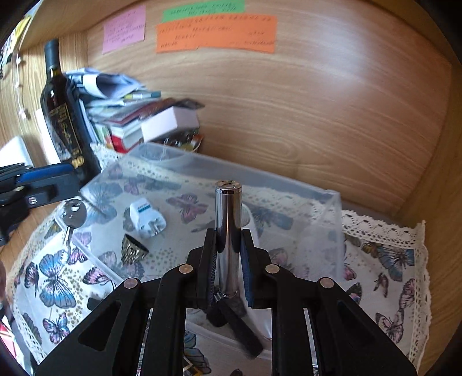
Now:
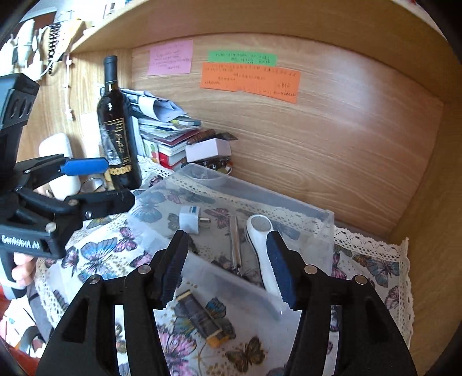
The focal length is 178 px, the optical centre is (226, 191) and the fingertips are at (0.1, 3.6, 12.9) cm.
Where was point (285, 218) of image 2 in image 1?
[272, 201]
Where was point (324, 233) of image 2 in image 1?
[326, 218]
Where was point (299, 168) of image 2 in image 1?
[285, 134]
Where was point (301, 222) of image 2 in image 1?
[293, 205]
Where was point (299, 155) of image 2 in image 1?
[284, 118]
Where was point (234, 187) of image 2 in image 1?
[202, 166]
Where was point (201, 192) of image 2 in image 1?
[162, 176]
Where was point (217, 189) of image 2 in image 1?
[181, 171]
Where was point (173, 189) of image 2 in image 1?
[131, 177]
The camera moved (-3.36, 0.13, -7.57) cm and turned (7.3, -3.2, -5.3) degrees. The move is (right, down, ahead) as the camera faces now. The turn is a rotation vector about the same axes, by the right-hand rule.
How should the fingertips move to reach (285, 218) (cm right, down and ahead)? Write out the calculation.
Same point in image 1: (272, 201)
Lens distortion: too large to triangulate
Depth ≈ 30.8 cm
Right of the camera ≈ 10.7 cm
Down from the camera ≈ 4.8 cm
Offset = (right, down, depth) - fingertips = (10.7, 4.8, 30.8) - (0.1, 3.6, 12.9) = (10.6, 1.2, 17.9) cm
Between the fingers? no
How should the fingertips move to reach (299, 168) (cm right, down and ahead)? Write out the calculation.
Same point in image 1: (285, 134)
Lens distortion: small
With the camera's turn undone = (285, 134) rotated by (-7.3, 3.2, 5.3) degrees = (298, 163)
Disparity in y = 163 - 168 = -5 px, too small to triangulate
Depth ≈ 33.9 cm
Right of the camera ≈ 14.9 cm
Down from the camera ≈ -4.7 cm
Offset = (right, down, depth) - fingertips = (14.9, -4.7, 33.9) - (0.1, 3.6, 12.9) = (14.8, -8.3, 21.0) cm
Between the fingers? no
